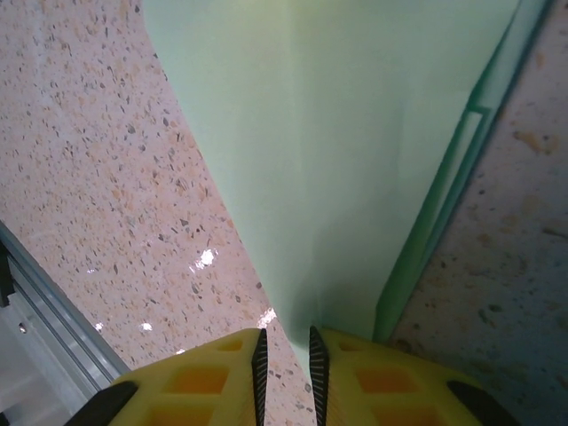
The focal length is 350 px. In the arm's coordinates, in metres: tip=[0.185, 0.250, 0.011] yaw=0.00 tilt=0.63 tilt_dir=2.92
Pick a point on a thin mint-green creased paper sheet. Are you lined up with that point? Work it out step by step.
Thin mint-green creased paper sheet: pixel (322, 106)
Going straight down, the gripper lands at: (302, 334)
Offset right in the picture ~ 0.007 m
Offset up in the picture ~ 0.061 m
Picture right, in the arm's axes = (cos(yaw), sin(yaw)) = (cos(0.00), sin(0.00)) = (1.000, 0.000)
Picture up, in the arm's axes = (-sin(yaw), cos(yaw)) = (0.000, 1.000)
Move = offset right * picture right + offset up * picture up = 0.007 * (1.000, 0.000) + 0.061 * (0.000, 1.000) = (0.007, 0.061) m
Target = tip + move = (0.185, 0.250) + (0.007, 0.061) = (0.192, 0.311) m
Distance to move = sqrt(0.007**2 + 0.061**2) = 0.061 m
Lined up (within 0.02 m)? 0.061 >= 0.02, so no
